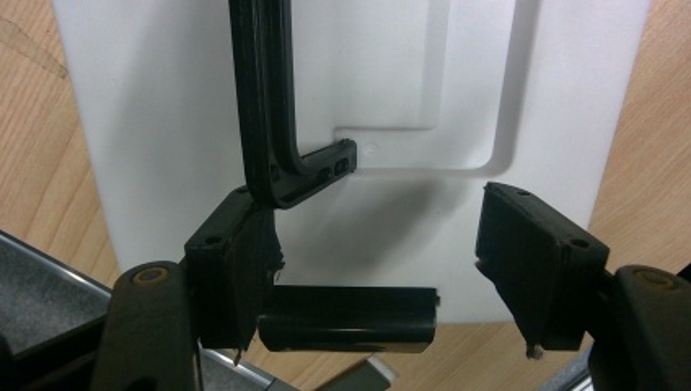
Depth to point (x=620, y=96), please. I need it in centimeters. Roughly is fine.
Its depth is about 11 centimetres.

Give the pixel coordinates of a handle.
(x=268, y=105)

